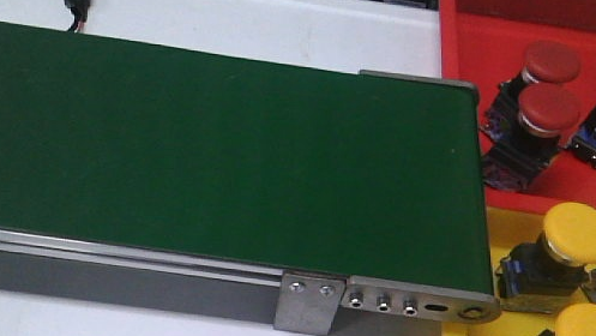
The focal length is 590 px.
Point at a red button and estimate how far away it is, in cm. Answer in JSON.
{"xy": [552, 61], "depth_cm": 38.6}
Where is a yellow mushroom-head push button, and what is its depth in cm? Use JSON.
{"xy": [541, 273], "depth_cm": 33.9}
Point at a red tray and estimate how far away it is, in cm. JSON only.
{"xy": [493, 11], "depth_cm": 52.6}
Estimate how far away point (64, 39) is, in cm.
37.0
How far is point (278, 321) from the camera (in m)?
0.343
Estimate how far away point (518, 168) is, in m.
0.396
